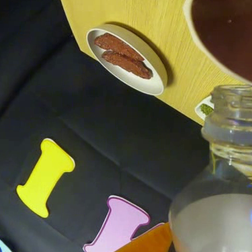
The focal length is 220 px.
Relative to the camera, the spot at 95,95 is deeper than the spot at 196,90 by 37.7 cm.
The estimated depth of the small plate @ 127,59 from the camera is 42.3 cm.
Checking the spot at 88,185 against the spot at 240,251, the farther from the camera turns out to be the spot at 88,185.
